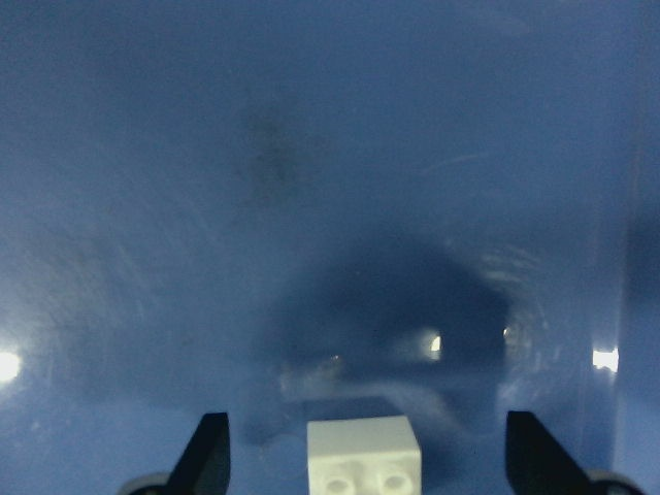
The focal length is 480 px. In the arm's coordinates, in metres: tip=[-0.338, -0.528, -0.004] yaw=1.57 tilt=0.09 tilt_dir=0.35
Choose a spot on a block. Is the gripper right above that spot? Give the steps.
Block: at (369, 456)
Going straight down, the gripper lands at: (369, 420)
Offset right in the image ≈ -0.002 m
Offset up in the image ≈ 0.002 m
Image right, in the arm's axes = (cos(yaw), sin(yaw)) = (cos(1.57), sin(1.57)) = (0.001, 1.000)
Image up, in the arm's axes = (-sin(yaw), cos(yaw)) = (-1.000, 0.001)
Move = offset right · image right + offset up · image up = -0.002 · (0.001, 1.000) + 0.002 · (-1.000, 0.001) = (-0.002, -0.002) m
Goal = tip + move = (-0.338, -0.528) + (-0.002, -0.002) = (-0.340, -0.530) m
Length of the move = √((-0.002)² + (-0.002)²) = 0.003 m
Lined up (within 0.02 m)? 0.003 < 0.02, so yes
